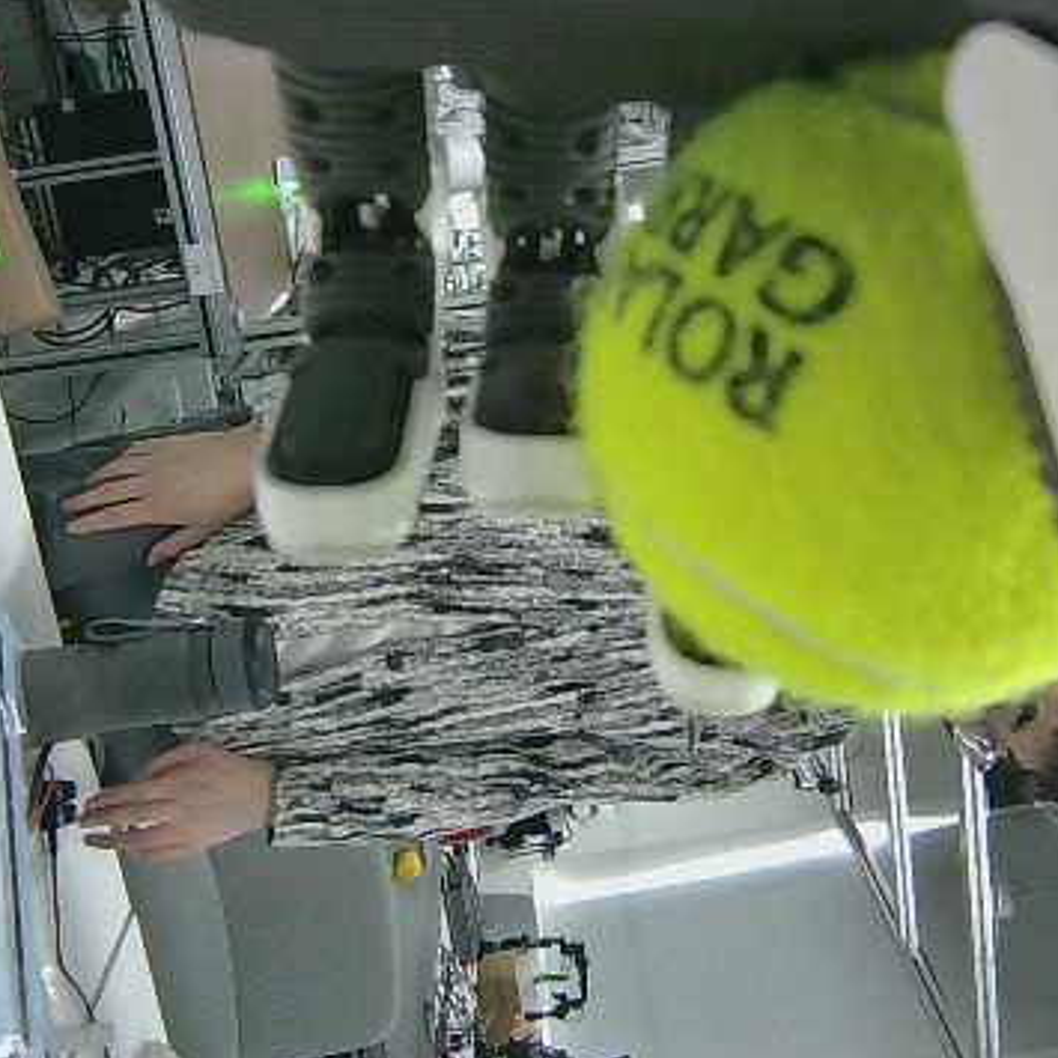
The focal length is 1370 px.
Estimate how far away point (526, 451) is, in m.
0.182
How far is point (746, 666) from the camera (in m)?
0.116
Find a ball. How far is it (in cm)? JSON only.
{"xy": [806, 424], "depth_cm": 9.8}
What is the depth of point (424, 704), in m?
1.220
